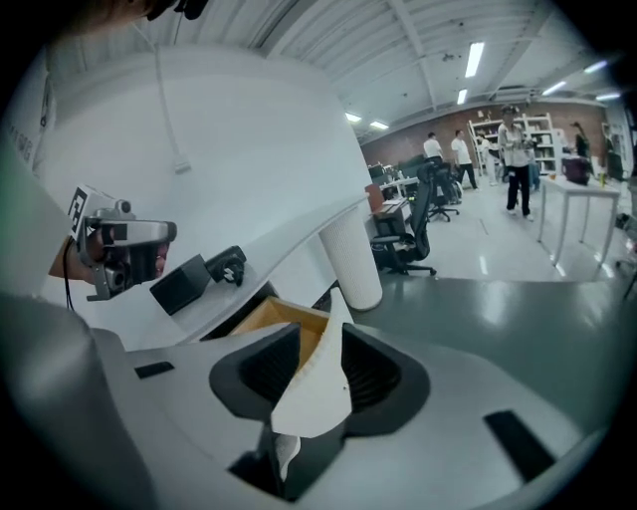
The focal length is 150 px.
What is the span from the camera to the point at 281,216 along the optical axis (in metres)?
0.985

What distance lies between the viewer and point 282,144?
97.4 cm

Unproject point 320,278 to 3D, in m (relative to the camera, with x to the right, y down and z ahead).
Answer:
(-0.001, 0.229, 1.222)

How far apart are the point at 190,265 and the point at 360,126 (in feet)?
19.194

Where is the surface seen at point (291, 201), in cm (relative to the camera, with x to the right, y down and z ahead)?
(-21.5, -35.1, 104.0)

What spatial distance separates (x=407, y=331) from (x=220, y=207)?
125.6 centimetres

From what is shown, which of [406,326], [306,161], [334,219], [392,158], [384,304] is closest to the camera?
[334,219]

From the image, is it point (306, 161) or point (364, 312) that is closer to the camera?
point (364, 312)

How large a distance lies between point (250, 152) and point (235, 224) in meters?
0.483

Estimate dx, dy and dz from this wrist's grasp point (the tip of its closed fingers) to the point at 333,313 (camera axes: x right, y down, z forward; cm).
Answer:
(2.7, 4.6, 11.9)

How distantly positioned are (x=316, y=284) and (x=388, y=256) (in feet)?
2.314

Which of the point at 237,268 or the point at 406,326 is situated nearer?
the point at 237,268

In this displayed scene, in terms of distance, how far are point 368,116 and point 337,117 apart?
10.792 ft

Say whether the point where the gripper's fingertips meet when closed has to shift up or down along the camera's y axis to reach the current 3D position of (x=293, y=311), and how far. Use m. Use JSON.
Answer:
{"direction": "down", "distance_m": 0.114}

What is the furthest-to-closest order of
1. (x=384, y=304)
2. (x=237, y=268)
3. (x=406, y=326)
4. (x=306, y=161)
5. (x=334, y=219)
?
(x=306, y=161) → (x=384, y=304) → (x=406, y=326) → (x=334, y=219) → (x=237, y=268)

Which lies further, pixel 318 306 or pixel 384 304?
pixel 318 306

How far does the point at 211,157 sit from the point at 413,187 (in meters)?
4.285

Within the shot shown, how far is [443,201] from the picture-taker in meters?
2.066

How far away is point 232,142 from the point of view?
2.398ft

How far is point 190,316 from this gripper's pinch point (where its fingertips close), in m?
0.327

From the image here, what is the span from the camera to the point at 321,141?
1263 mm

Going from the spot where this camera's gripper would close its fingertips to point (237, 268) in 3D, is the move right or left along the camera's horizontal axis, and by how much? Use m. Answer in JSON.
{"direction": "left", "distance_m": 0.173}

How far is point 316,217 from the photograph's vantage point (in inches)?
27.86

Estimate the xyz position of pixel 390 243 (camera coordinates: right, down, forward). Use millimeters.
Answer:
(552, -56, 1130)

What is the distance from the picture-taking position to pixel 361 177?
68.18 inches

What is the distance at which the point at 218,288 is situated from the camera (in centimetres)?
33.8

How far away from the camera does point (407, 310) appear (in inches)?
33.72
